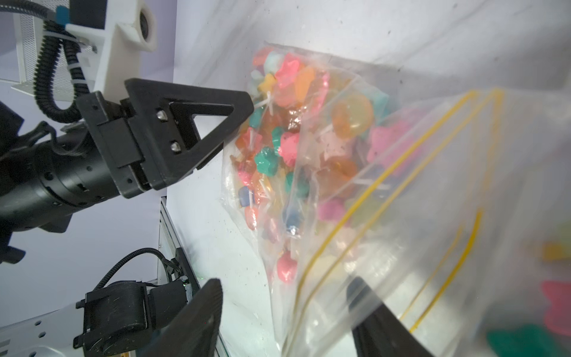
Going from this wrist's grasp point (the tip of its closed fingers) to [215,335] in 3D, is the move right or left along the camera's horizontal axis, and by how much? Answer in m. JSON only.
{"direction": "left", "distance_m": 0.030}

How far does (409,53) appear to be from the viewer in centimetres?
10.1

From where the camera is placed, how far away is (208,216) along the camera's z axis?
0.317m

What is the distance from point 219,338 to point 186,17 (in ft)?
1.699

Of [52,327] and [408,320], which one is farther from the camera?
[52,327]

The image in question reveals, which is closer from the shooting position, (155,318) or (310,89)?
(310,89)

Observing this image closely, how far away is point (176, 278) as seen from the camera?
414 millimetres

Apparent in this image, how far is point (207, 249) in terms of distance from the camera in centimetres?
32.5

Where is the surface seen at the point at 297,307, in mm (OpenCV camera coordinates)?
(8, 58, 94)

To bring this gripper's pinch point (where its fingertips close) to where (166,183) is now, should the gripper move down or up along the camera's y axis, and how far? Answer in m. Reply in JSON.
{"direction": "up", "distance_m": 0.045}

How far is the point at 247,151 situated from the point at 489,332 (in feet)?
0.570

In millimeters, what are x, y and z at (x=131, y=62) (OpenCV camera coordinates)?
(-121, -84, 162)

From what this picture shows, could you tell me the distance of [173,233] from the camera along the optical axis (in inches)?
19.30

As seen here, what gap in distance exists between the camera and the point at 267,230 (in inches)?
6.99

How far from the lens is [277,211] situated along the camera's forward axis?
0.162m

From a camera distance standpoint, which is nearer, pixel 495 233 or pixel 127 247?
pixel 495 233

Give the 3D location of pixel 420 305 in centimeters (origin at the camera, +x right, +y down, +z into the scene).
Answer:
(7.0, 6.2, 10.1)

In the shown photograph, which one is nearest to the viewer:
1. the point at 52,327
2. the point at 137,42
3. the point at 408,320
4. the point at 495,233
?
the point at 495,233

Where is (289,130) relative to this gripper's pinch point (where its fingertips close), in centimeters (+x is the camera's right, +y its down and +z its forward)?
(0.5, -8.0, 5.0)

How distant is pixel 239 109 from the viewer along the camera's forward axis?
0.152m

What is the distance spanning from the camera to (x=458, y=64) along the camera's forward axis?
8.7 cm

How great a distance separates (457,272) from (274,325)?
0.544 feet

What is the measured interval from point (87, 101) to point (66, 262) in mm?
613

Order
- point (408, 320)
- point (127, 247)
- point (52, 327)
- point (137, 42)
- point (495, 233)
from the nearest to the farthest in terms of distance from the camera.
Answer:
point (495, 233) < point (408, 320) < point (137, 42) < point (52, 327) < point (127, 247)

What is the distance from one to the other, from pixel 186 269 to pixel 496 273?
16.96 inches

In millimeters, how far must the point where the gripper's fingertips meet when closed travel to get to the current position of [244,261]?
152

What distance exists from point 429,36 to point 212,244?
32.1cm
